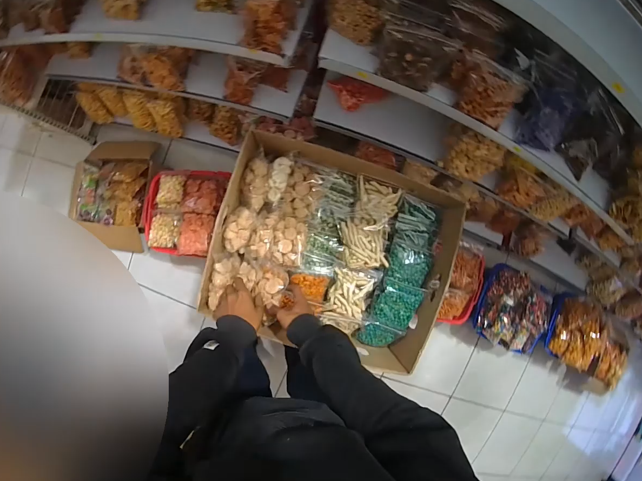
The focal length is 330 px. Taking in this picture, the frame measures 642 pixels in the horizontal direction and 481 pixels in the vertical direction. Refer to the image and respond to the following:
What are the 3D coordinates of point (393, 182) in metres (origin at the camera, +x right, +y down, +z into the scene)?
(0.164, -0.127, 0.724)

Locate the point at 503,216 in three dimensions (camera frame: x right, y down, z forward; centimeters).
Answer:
(81.1, -11.5, 130.4)

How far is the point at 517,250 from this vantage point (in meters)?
1.34

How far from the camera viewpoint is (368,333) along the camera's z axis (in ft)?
2.66

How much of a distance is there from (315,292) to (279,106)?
481 millimetres

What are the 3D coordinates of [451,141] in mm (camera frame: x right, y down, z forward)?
(380, -280, 866)

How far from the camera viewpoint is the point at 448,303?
114.4cm

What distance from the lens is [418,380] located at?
153.1cm

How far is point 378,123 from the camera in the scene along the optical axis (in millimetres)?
834

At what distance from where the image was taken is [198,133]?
123.0 centimetres

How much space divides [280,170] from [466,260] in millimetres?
777

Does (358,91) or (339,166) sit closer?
(339,166)

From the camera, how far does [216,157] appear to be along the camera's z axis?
1270 mm

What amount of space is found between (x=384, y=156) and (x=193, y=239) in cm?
68.2

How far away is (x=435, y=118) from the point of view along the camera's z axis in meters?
0.86

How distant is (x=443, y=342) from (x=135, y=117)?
1.69m

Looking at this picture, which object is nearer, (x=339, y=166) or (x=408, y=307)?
(x=339, y=166)

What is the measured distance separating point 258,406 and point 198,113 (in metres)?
1.07

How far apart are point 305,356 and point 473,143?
0.58 m

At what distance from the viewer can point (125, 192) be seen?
111.4 centimetres
